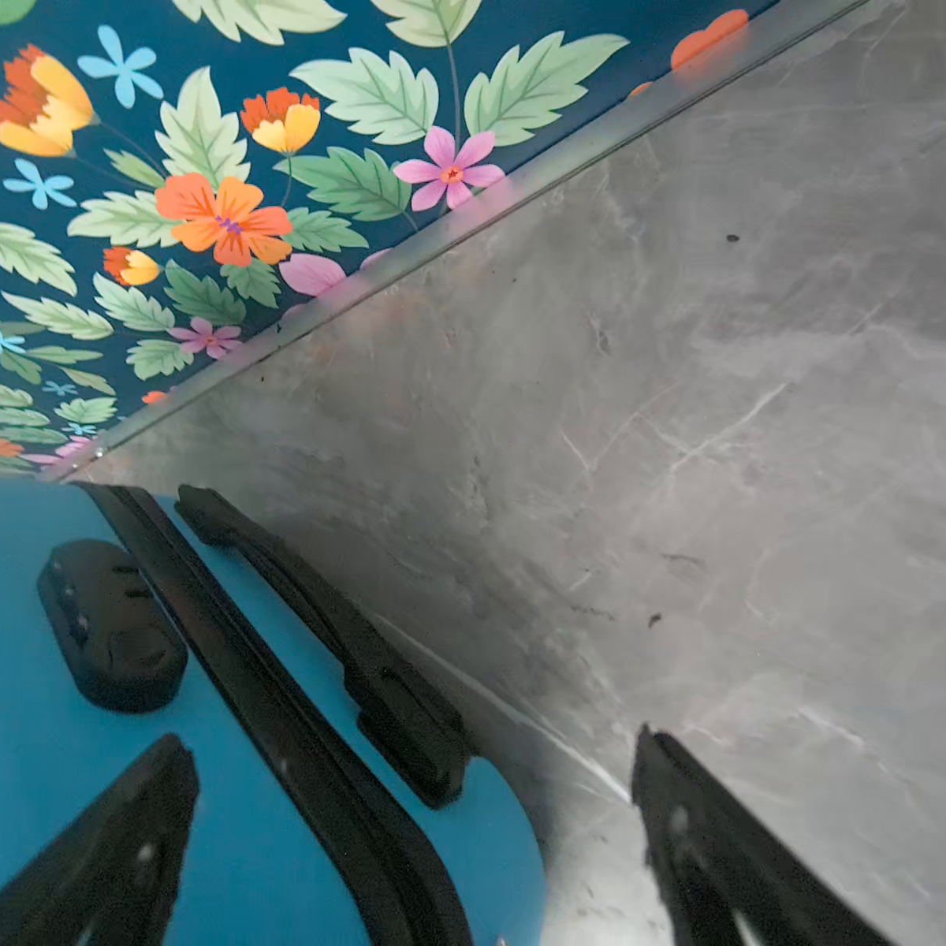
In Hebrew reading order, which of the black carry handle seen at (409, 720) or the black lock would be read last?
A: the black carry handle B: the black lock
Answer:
B
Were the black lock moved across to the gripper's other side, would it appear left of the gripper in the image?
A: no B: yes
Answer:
A
